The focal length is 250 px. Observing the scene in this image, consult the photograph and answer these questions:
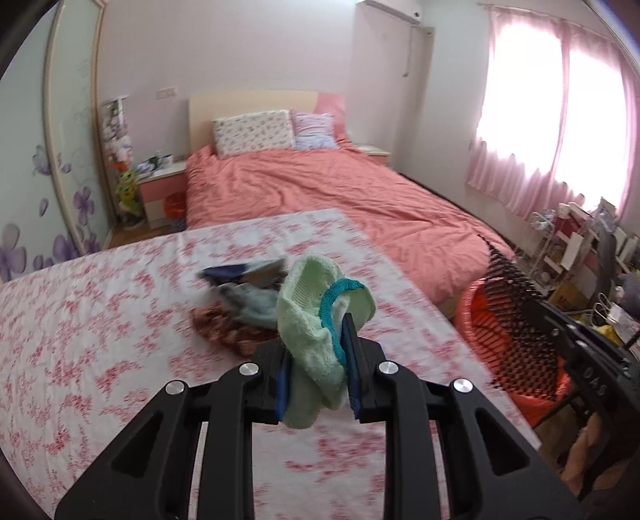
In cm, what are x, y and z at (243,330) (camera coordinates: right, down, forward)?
(-7.8, 7.0, 23.7)

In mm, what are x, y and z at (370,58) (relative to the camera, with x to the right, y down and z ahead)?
(563, -2241, 2003)

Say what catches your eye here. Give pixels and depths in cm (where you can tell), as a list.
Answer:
- green sock (316, 320): 9.5 cm
- floral tablecloth (100, 328)

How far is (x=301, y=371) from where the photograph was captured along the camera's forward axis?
8.7 centimetres

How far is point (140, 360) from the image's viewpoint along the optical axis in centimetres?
21.5

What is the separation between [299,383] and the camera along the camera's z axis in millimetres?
85

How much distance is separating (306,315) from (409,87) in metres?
3.418

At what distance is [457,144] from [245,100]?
2280 millimetres

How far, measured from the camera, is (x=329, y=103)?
2.100 m

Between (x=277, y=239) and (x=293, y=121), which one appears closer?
(x=277, y=239)

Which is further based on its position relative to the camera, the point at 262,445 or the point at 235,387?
the point at 262,445

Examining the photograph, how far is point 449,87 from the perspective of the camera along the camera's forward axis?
6.760ft

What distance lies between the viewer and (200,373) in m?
0.221

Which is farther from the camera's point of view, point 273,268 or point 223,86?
point 223,86

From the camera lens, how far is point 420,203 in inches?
52.17

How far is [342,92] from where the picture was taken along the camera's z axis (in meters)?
2.152

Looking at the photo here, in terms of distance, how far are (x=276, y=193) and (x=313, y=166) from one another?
587 mm

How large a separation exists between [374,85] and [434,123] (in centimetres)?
86.8
